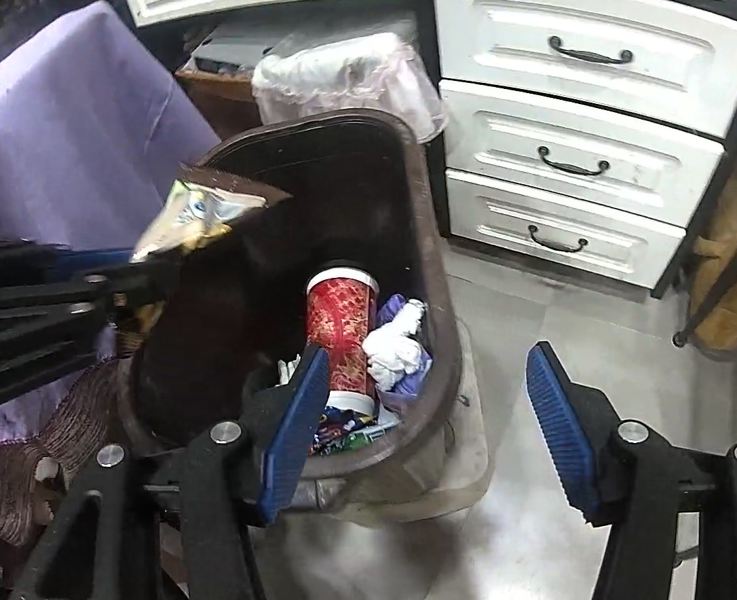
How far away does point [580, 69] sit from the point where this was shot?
0.427 metres.
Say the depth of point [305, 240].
0.452 metres.
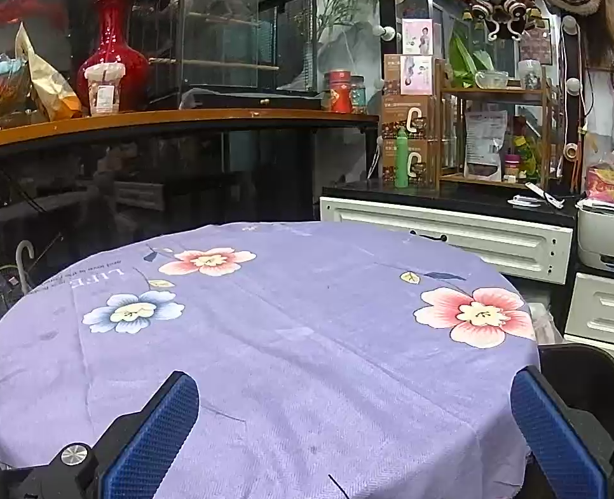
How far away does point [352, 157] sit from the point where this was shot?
1.653 metres.
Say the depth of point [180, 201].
1.892 metres.
